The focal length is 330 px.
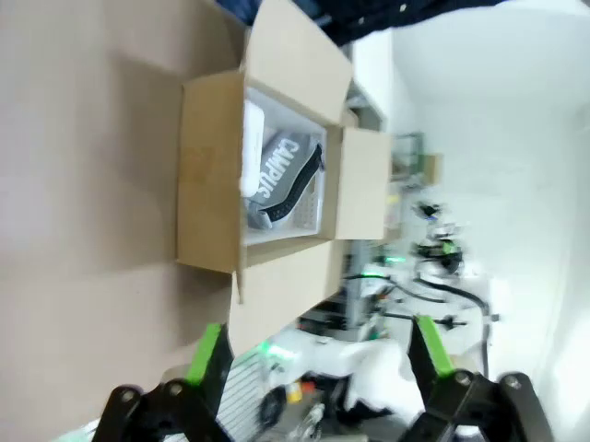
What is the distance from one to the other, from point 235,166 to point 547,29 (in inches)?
85.92

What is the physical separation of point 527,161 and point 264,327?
3.426 m

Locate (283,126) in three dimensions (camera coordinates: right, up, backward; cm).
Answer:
(-2.2, 19.3, -63.0)

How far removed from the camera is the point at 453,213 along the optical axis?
3.191 m

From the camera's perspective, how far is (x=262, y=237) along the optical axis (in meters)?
0.630

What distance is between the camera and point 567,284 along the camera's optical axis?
263.8 centimetres

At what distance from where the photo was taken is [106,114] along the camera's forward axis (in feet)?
1.046

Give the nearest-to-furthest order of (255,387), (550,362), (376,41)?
(255,387)
(376,41)
(550,362)

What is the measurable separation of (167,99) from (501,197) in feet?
11.228

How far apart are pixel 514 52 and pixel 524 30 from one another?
0.980 ft

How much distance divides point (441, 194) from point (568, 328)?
78.42 inches

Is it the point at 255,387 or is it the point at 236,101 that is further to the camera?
the point at 255,387

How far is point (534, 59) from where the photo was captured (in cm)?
174.9

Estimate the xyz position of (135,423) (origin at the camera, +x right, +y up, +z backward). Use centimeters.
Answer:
(-4.9, -6.1, -8.3)

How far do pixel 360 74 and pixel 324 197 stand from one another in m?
0.623

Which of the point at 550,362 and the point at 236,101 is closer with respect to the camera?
the point at 236,101

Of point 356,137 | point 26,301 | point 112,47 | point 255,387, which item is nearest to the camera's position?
point 26,301

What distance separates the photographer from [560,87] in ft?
6.704

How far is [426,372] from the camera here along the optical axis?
0.355 ft

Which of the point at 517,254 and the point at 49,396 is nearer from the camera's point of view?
the point at 49,396

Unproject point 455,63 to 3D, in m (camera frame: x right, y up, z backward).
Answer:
(1.206, 1.222, -2.099)

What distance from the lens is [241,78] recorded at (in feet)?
1.198

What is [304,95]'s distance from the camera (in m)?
0.520
